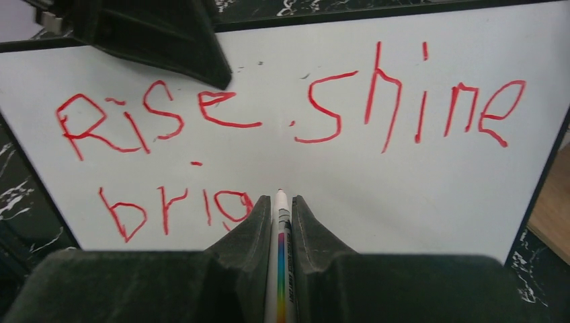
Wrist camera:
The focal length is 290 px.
A string stretched from pixel (477, 142) to pixel (193, 89) would measure 22.2 cm.
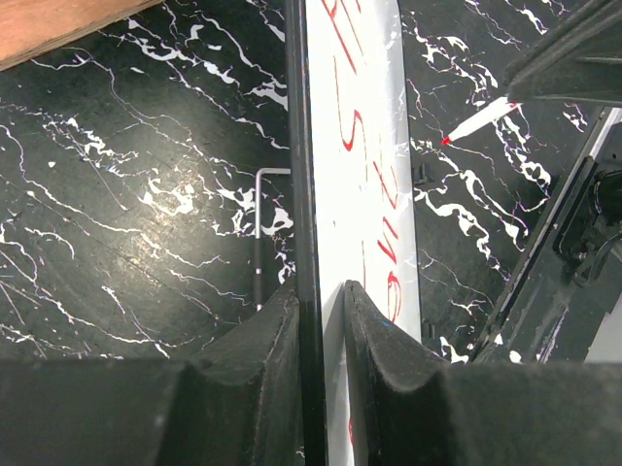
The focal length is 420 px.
A string stretched from pixel (108, 188) to pixel (526, 182) would measure 42.3 cm.
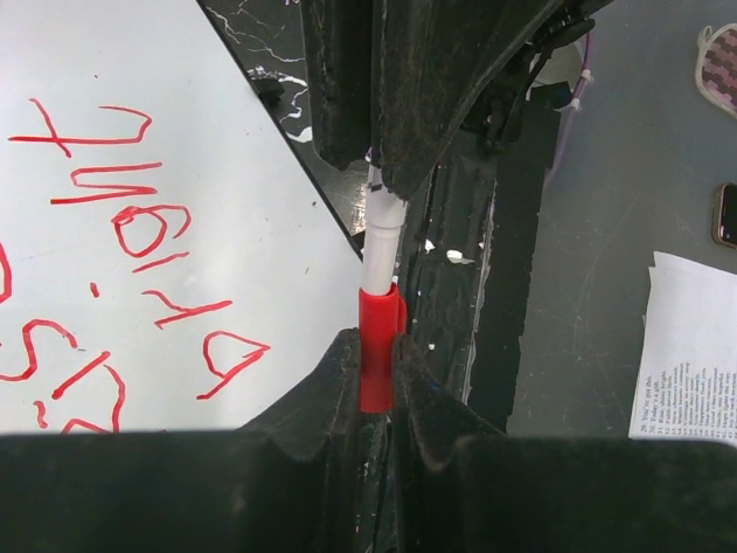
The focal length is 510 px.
A string stretched from pixel (679, 189) to pixel (215, 62) would measure 51.5 cm.
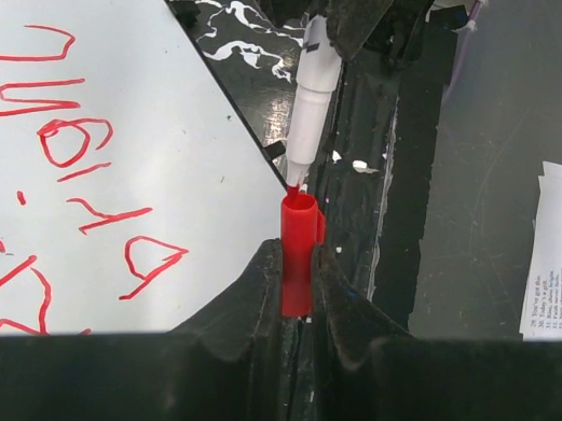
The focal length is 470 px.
A string stretched from pixel (305, 157) to pixel (351, 9) would measure 4.5 cm.
